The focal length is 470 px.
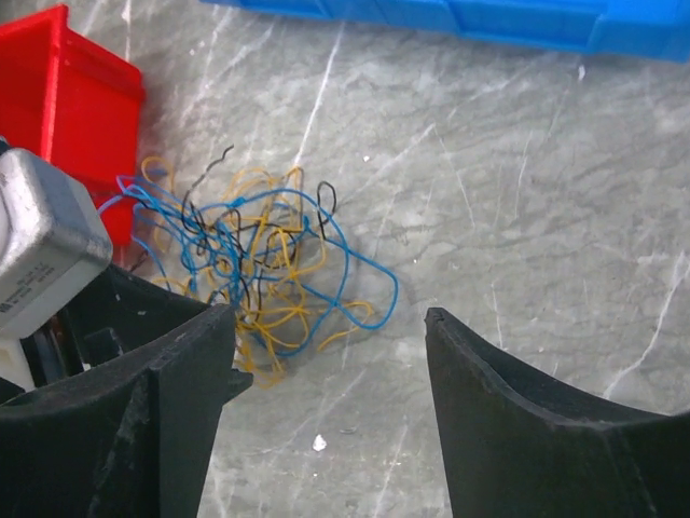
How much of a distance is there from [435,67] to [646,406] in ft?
0.721

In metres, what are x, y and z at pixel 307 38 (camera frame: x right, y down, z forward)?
(-0.026, -0.154, 0.325)

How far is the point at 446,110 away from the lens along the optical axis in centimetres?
28.1

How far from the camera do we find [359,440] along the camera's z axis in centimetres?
28.3

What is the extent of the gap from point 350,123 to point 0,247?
224 mm

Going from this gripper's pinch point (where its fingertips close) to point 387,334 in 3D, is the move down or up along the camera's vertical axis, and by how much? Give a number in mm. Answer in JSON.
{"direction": "down", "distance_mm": 27}

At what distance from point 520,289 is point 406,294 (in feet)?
0.210

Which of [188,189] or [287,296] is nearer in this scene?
[287,296]

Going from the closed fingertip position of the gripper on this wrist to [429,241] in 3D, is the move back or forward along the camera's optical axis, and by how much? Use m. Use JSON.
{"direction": "forward", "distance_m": 0.129}

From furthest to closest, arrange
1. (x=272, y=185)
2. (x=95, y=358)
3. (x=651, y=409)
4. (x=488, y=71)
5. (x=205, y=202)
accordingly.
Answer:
1. (x=205, y=202)
2. (x=272, y=185)
3. (x=488, y=71)
4. (x=651, y=409)
5. (x=95, y=358)

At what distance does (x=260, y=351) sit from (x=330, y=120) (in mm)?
161

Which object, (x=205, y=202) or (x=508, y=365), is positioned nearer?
(x=508, y=365)

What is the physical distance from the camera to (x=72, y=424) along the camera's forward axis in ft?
0.205

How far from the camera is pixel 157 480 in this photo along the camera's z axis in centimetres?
9.0

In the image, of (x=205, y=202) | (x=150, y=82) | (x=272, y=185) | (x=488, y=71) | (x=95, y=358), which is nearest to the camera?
(x=95, y=358)

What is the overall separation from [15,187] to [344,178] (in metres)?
0.200

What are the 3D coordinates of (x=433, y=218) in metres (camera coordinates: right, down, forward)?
(0.053, -0.024, 0.278)

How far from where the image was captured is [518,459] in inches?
2.69

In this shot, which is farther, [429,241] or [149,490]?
[429,241]

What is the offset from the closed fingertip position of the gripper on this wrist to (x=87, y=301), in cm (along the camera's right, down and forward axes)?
(-11.2, 0.1, 6.4)

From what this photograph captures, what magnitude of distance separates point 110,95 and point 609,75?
1.100ft

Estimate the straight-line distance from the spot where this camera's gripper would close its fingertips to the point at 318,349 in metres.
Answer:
0.156

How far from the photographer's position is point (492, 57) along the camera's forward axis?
274 millimetres

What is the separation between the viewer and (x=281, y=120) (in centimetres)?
32.7

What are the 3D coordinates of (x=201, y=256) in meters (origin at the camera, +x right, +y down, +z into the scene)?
(-0.105, -0.002, 0.342)

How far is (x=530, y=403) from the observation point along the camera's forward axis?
0.236 feet

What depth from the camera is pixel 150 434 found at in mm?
86
